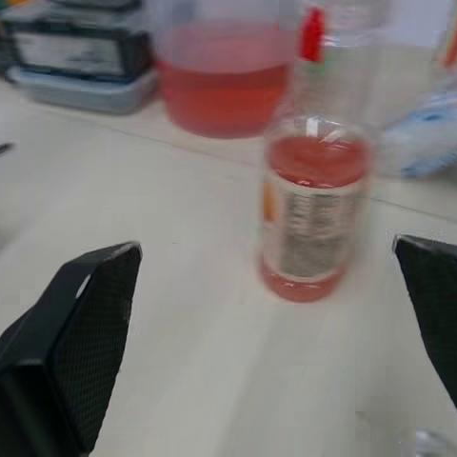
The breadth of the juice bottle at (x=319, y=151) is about 0.051 m.
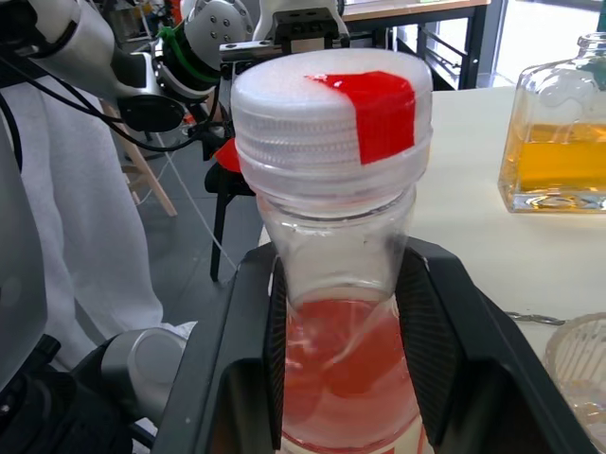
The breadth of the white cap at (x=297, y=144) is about 0.033 m.
